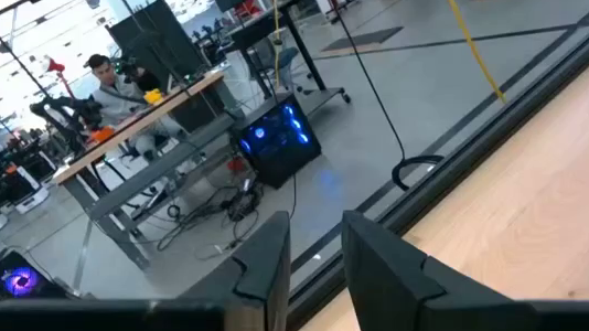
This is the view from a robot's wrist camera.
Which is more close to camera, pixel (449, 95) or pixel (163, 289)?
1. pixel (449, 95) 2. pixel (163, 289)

2

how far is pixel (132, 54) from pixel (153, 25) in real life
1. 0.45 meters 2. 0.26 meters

2

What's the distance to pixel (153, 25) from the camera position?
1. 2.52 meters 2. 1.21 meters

1

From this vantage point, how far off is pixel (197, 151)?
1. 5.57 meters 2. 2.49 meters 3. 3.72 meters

2

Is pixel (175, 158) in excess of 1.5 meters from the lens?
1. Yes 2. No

1

